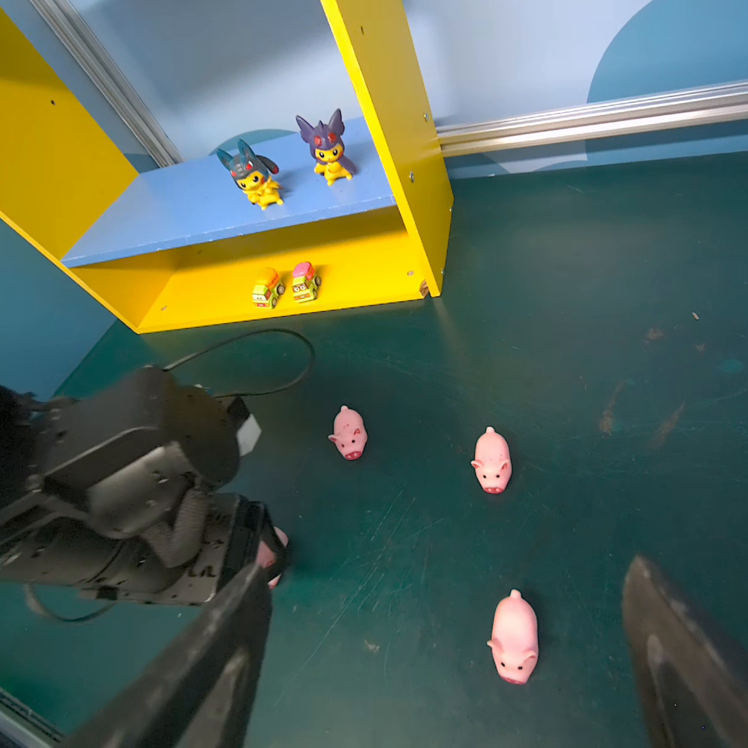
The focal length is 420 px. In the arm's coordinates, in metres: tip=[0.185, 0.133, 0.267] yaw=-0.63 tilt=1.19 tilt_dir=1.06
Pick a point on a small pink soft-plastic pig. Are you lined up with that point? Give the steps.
Small pink soft-plastic pig: at (513, 645)
Going straight down, the gripper lands at: (539, 690)
Error right in the picture ~ -0.012 m
Error up in the picture ~ 0.022 m
Picture right, in the arm's axes = (cos(yaw), sin(yaw)) = (cos(-0.63), sin(-0.63)) = (0.808, -0.589)
Picture up, in the arm's axes = (-sin(yaw), cos(yaw)) = (0.589, 0.808)
Move = error right * picture right + error up * picture up = -0.012 * (0.808, -0.589) + 0.022 * (0.589, 0.808) = (0.003, 0.025) m
New position = tip + move = (0.185, 0.133) + (0.003, 0.025) = (0.188, 0.158) m
Length of the move = sqrt(0.003**2 + 0.025**2) = 0.025 m
Lined up (within 0.02 m)? 0.025 >= 0.02, so no
